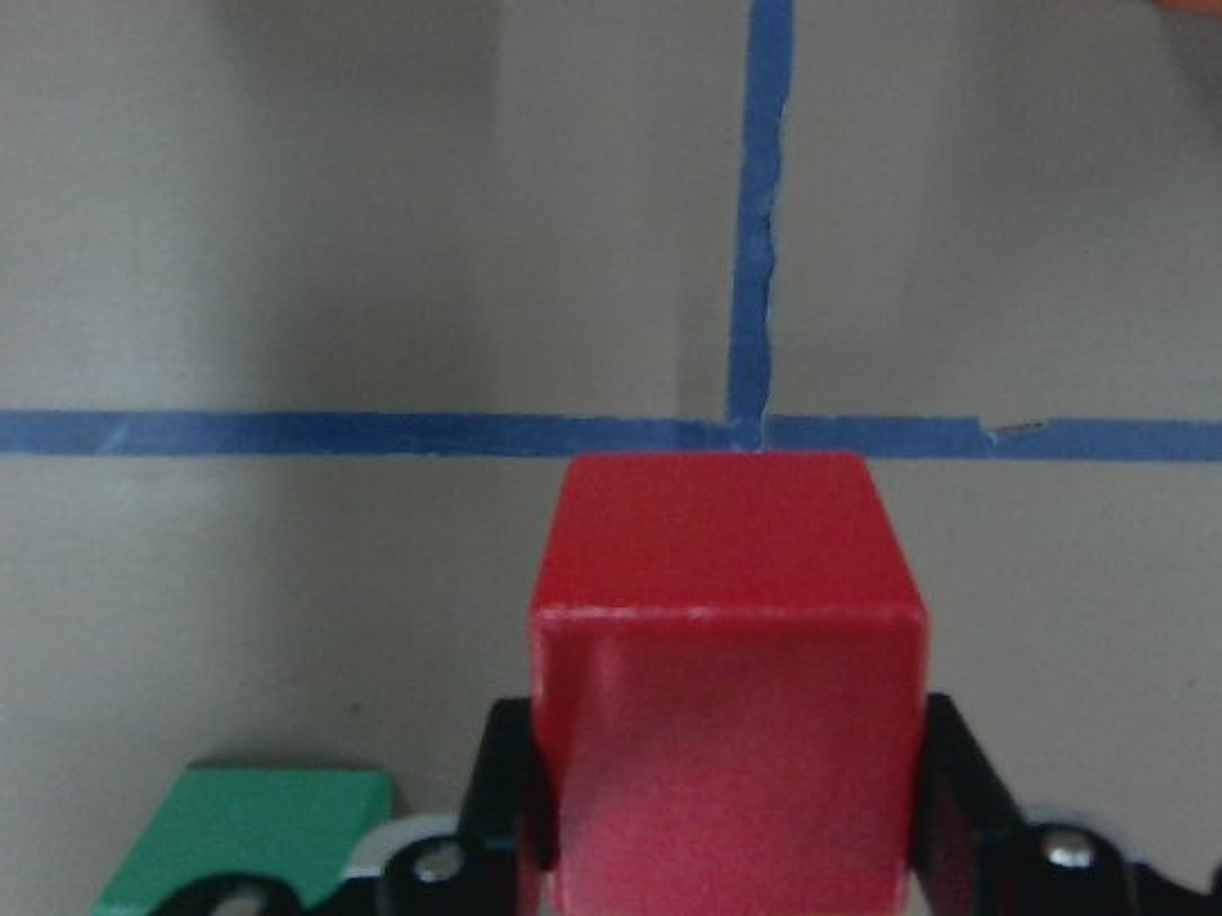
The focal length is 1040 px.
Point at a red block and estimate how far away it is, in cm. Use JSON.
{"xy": [728, 613], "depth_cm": 13.0}
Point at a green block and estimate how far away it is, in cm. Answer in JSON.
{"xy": [282, 824], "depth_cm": 22.4}
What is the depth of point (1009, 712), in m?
0.255
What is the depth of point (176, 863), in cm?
21.1
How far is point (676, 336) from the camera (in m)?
0.232
